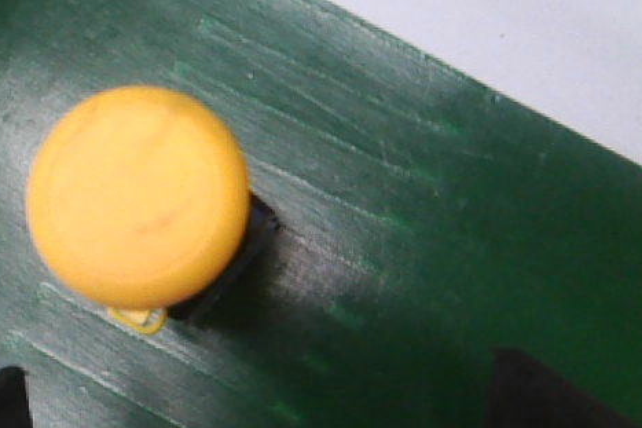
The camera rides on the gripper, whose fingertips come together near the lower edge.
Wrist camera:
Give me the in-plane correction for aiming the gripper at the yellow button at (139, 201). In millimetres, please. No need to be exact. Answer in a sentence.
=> Shift it 21 mm left and 37 mm up.
